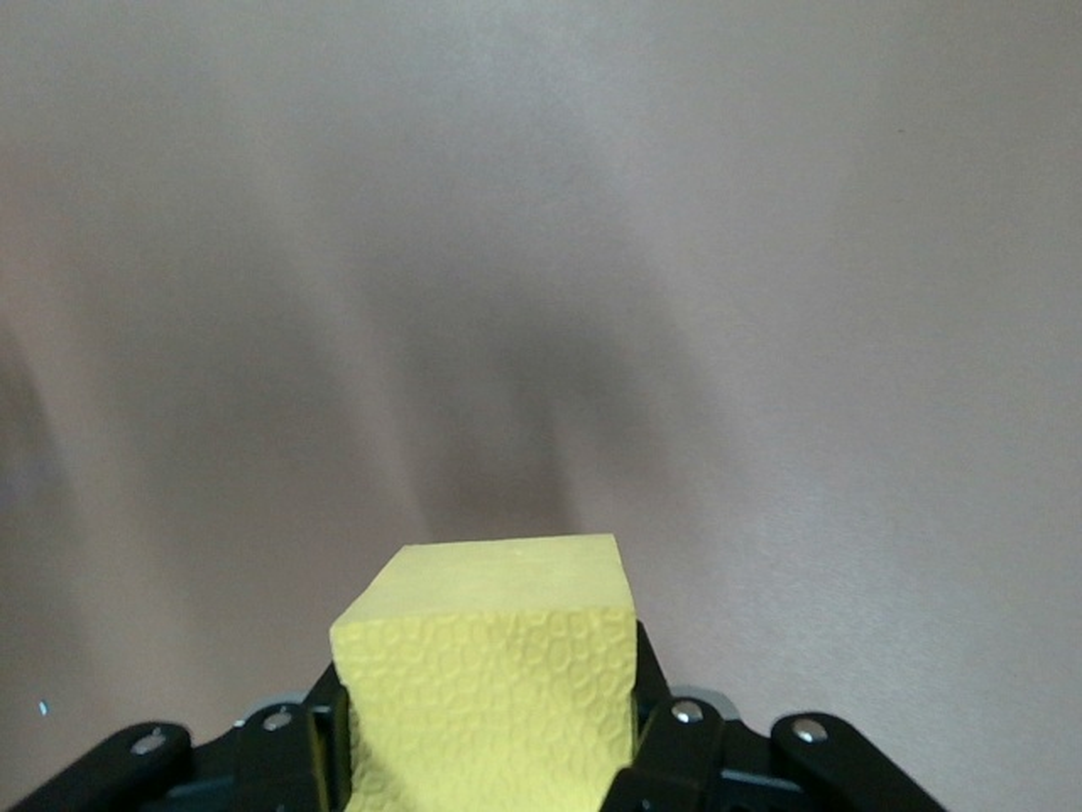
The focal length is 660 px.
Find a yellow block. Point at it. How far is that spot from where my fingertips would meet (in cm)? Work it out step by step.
Where the fingertips would meet: pixel (502, 647), depth ≈ 16.4 cm
Yellow block: pixel (486, 652), depth ≈ 12.3 cm
Forward = object depth − fingertip depth = 12.3 − 16.4 = -4.1 cm
Right of the fingertips ≈ 0.0 cm
Down from the fingertips ≈ -1.4 cm
Distance = √(forward² + right² + down²) = √((-4.1)² + 0.0² + (-1.4)²) = 4.3 cm
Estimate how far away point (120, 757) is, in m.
0.10
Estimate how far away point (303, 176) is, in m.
0.33
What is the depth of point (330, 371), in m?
0.32
